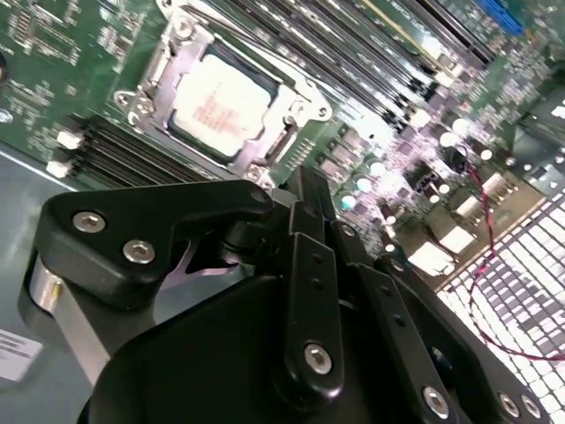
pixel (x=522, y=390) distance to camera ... 0.087 metres
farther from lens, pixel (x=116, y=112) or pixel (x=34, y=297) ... Pixel (x=116, y=112)
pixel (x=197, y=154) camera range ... 0.203 metres
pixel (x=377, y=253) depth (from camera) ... 0.244 metres
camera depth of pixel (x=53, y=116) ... 0.196 metres
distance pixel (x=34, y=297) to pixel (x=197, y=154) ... 0.135 metres
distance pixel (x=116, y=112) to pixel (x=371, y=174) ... 0.152 metres
